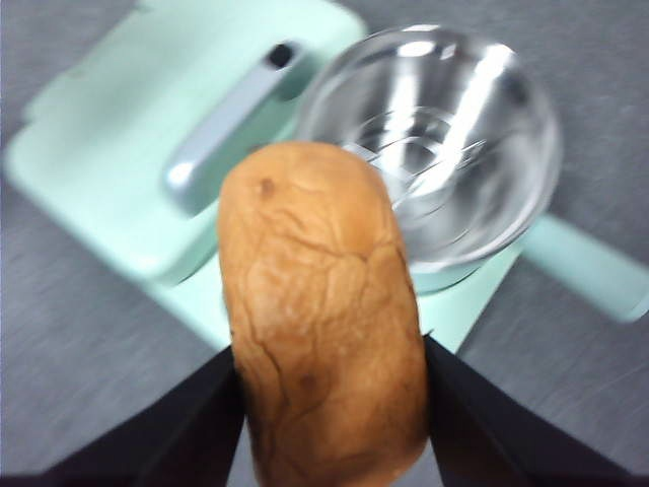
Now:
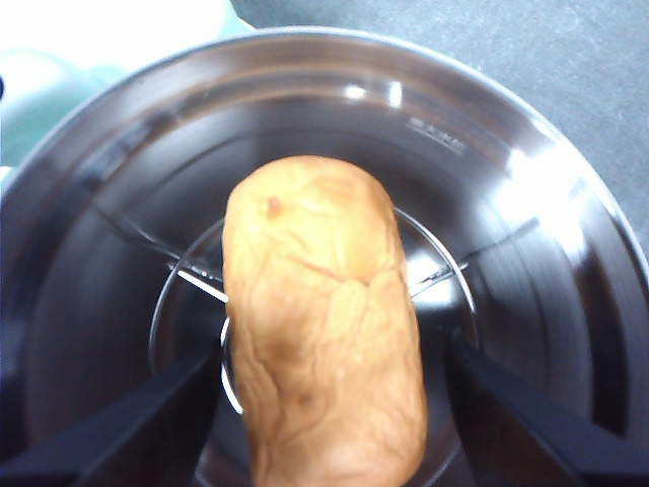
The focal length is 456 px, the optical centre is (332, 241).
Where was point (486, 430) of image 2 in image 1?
on the gripper
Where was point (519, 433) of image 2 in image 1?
on the gripper
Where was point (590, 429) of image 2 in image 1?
on the gripper
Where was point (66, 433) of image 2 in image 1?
on the gripper
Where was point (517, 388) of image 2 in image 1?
on the gripper
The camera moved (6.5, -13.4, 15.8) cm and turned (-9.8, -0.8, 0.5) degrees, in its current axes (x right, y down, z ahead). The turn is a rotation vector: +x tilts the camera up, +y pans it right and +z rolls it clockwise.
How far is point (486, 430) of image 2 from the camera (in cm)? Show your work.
In image 1: it moves with the camera, so can't triangulate
Depth ≈ 9.6 cm
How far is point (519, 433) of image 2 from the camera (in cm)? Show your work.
In image 1: it moves with the camera, so can't triangulate
Depth ≈ 8.2 cm
